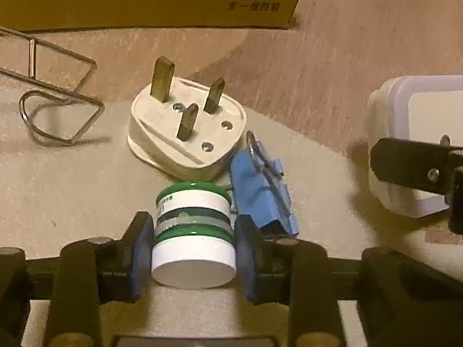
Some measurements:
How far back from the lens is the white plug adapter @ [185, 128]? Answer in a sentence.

From where the picture was taken, the white plug adapter @ [185, 128] is about 17.8 centimetres away.

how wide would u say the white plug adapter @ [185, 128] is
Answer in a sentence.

The estimated width of the white plug adapter @ [185, 128] is 5.1 centimetres.

